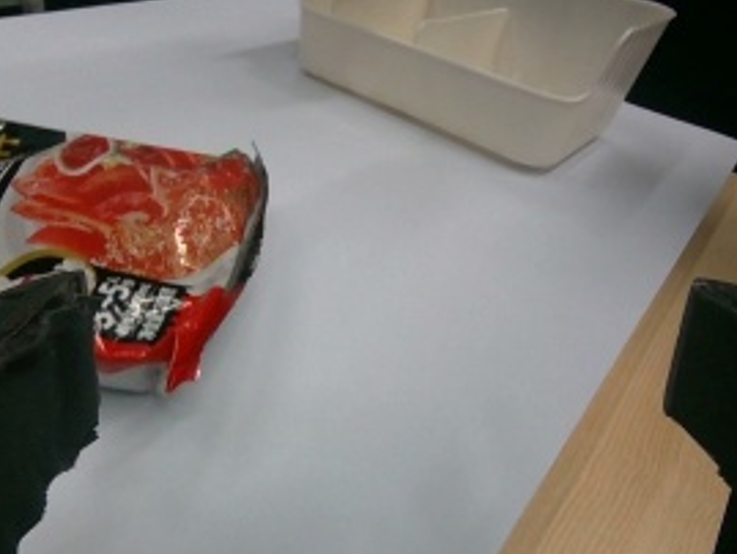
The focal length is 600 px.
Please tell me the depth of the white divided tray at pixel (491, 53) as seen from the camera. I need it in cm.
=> 48
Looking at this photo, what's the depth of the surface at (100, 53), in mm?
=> 426
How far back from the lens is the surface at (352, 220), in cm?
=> 31
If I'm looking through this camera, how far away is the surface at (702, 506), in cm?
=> 23
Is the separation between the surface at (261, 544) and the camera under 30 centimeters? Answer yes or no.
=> Yes
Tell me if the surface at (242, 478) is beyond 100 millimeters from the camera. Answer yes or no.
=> Yes
